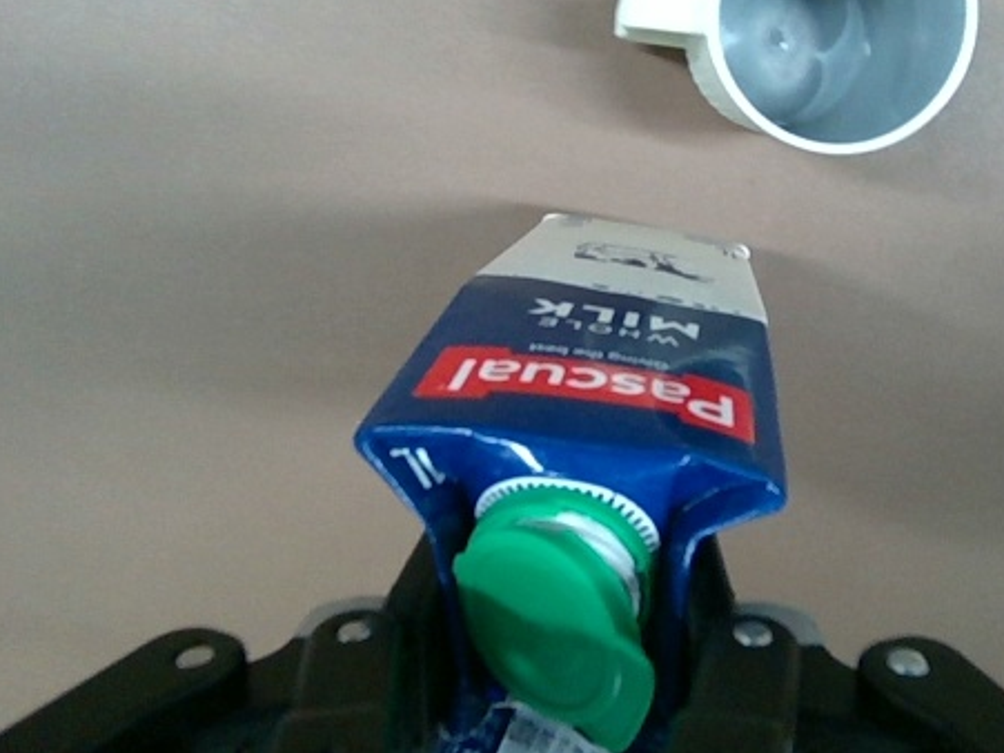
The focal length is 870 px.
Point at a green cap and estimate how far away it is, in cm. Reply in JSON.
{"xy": [557, 564], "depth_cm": 11.7}
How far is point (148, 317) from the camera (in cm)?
36.7
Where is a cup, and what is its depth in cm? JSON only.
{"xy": [829, 25], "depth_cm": 35.0}
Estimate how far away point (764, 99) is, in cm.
35.5
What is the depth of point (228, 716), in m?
0.106
